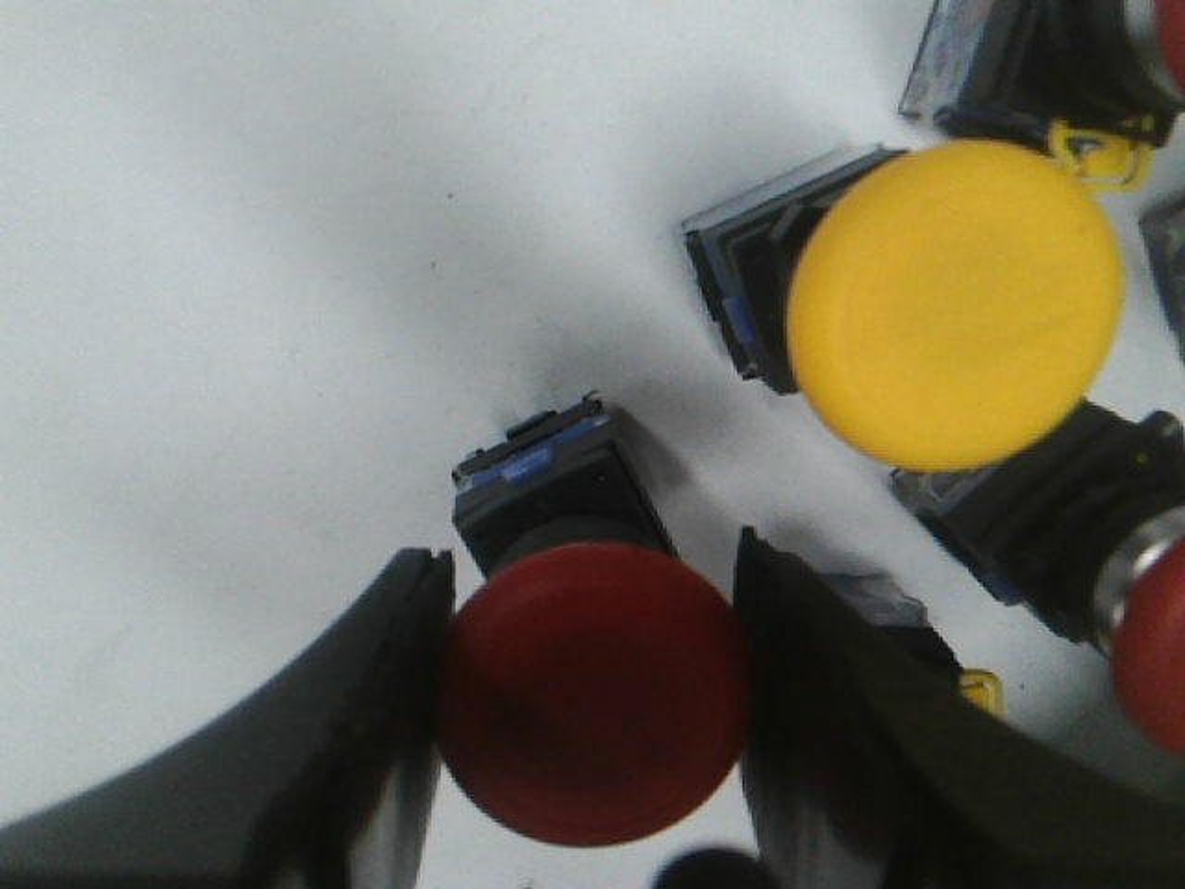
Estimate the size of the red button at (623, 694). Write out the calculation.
Physical size ≈ 3.5 cm
Edges: (441, 694), (747, 694)
Size in the image = 747 − 441 = 306 px
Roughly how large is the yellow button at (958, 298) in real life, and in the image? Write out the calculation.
Physical size ≈ 3.8 cm
Edges: (859, 447), (1049, 162)
Size in the image = √((1049 − 859)² + (447 − 162)²) = 343 px
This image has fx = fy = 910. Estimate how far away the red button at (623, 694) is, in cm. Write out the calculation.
Distance = focal length × physical size / size in the image = 910 × 3.5 / 306 = 10.4 cm
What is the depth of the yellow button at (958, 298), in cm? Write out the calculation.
Distance = focal length × physical size / size in the image = 910 × 3.8 / 343 = 10.1 cm
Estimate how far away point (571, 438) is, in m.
0.151
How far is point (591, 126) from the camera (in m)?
0.168
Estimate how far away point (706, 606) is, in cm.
10.6
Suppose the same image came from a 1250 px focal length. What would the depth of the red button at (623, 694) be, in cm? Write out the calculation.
Distance = focal length × physical size / size in the image = 1250 × 3.5 / 306 = 14.3 cm
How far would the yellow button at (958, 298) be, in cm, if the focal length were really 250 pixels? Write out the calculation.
Distance = focal length × physical size / size in the image = 250 × 3.8 / 343 = 2.8 cm
